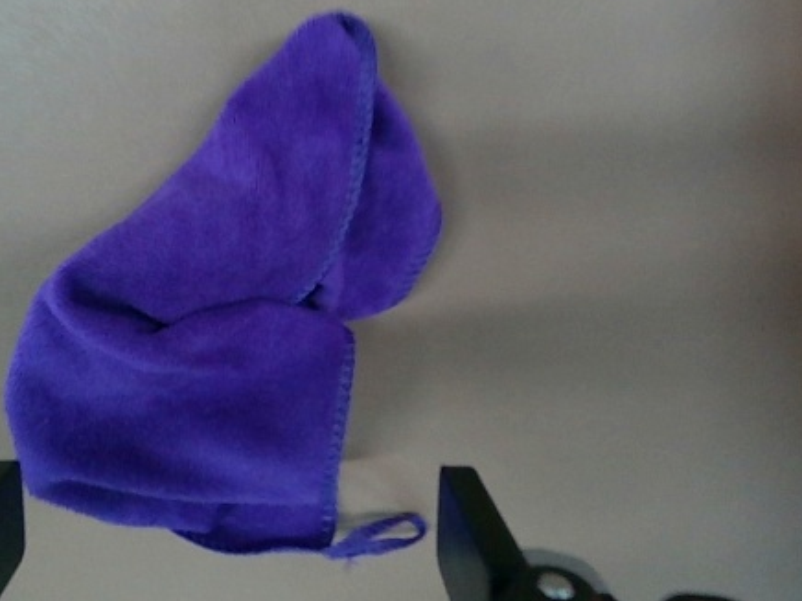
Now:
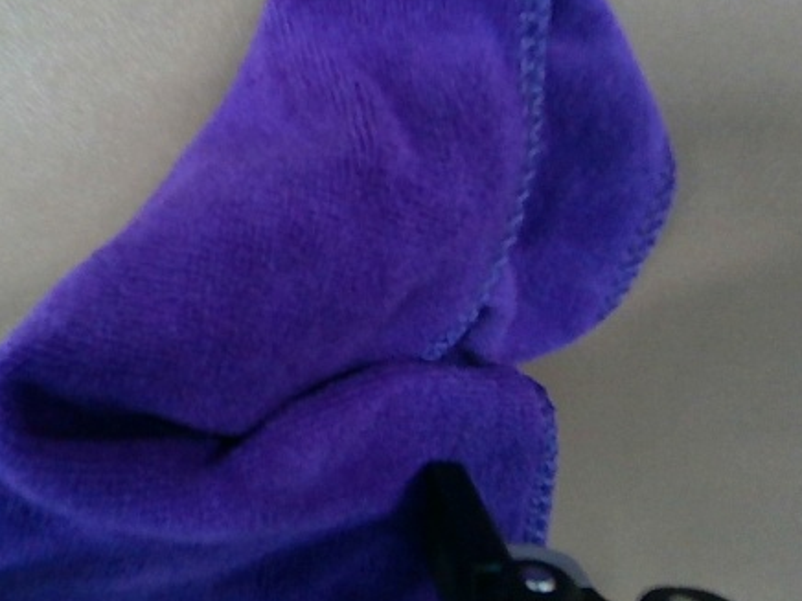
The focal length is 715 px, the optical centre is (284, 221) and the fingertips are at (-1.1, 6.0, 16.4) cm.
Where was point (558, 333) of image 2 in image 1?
[369, 307]
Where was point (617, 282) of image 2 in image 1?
[404, 282]
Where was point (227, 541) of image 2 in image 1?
[153, 371]
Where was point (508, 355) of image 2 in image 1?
[338, 315]
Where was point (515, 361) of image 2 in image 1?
[342, 318]
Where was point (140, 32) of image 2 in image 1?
[152, 103]
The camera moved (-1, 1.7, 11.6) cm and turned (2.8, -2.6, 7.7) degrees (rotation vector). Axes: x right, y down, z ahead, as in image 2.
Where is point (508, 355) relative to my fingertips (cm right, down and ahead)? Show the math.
Same point in image 1: (338, 315)
Lens distortion: small
Corrected for the turn = (338, 315) rotated by (-2.8, 2.6, -7.7) degrees = (386, 341)
Shift in x = 386 - 508 = -122 px
Pixels from centre = 386 - 284 = 102 px
Depth = (focal length * move right - pixels from centre * move ahead) / shift = (715 * (-1) - 102 * 11.6) / (-122) = (-715 - 1183.2) / (-122) = -1898.2 / (-122) = 15.6 cm
Right of the camera = (x - centre x) * depth / focal length = (508 - 284) * 15.6 / 715 = 4.9 cm
Down from the camera = (y - centre y) * depth / focal length = (355 - 221) * 15.6 / 715 = 2.9 cm
Offset = (right, down, depth) - fingertips = (4.9, 2.9, 15.6) - (-1.1, 6.0, 16.4) = (6.0, -3.1, -0.8) cm
If I closed now, would that point be between the fingertips? no
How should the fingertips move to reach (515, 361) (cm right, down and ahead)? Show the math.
Same point in image 1: (342, 318)
Lens distortion: small
Corrected for the turn = (342, 318) rotated by (-2.8, 2.6, -7.7) degrees = (390, 343)
Shift in x = 390 - 515 = -125 px
Pixels from centre = 390 - 284 = 106 px
Depth = (focal length * move right - pixels from centre * move ahead) / shift = (715 * (-1) - 106 * 11.6) / (-125) = (-715 - 1229.6) / (-125) = -1944.6 / (-125) = 15.6 cm
Right of the camera = (x - centre x) * depth / focal length = (515 - 284) * 15.6 / 715 = 5.0 cm
Down from the camera = (y - centre y) * depth / focal length = (361 - 221) * 15.6 / 715 = 3.1 cm
Offset = (right, down, depth) - fingertips = (5.0, 3.1, 15.6) - (-1.1, 6.0, 16.4) = (6.1, -2.9, -0.8) cm
If I closed now, would that point be between the fingertips? no
